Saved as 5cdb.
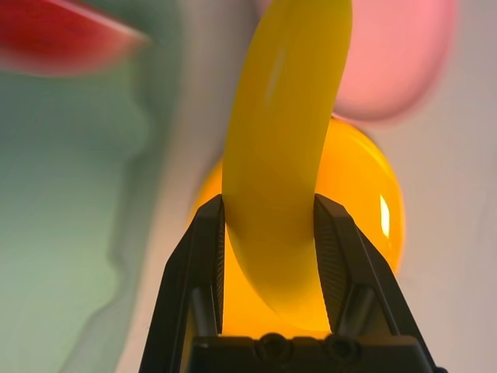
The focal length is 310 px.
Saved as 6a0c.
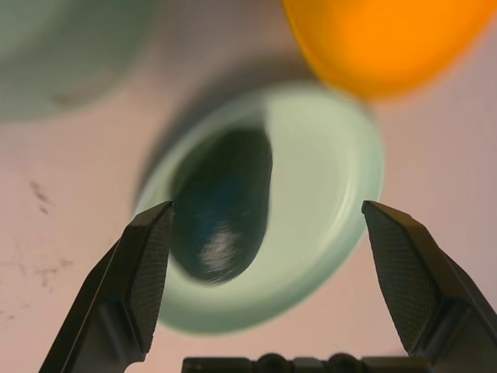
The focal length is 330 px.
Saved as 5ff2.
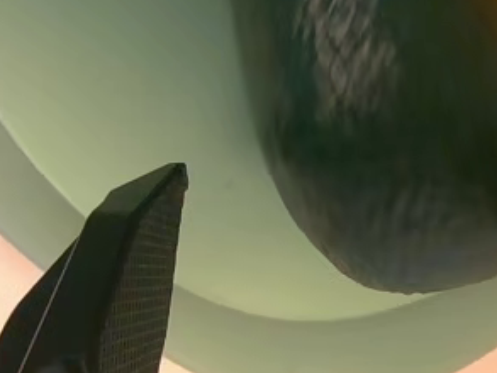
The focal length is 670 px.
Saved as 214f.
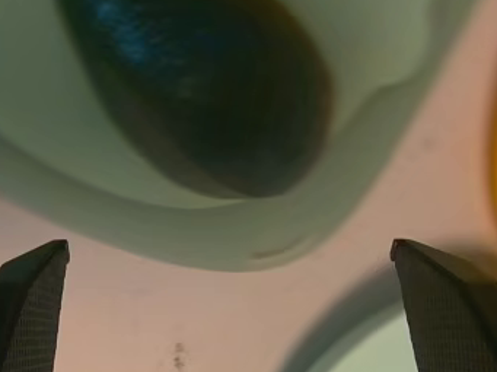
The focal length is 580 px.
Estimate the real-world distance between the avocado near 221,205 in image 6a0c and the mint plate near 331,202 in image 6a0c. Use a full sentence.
From the avocado near 221,205 in image 6a0c to the mint plate near 331,202 in image 6a0c it is 112mm.
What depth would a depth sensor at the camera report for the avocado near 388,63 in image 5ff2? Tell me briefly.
The avocado near 388,63 in image 5ff2 sits 105mm from the camera.
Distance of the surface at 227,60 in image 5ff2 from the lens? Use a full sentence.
The z-distance from the camera to the surface at 227,60 in image 5ff2 is 153mm.
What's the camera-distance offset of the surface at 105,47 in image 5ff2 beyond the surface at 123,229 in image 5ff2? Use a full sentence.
The depth gap between the surface at 123,229 in image 5ff2 and the farther surface at 105,47 in image 5ff2 is 48mm.
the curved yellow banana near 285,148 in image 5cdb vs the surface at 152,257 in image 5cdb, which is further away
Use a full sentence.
As for the curved yellow banana near 285,148 in image 5cdb and the surface at 152,257 in image 5cdb, the farther away is the surface at 152,257 in image 5cdb.
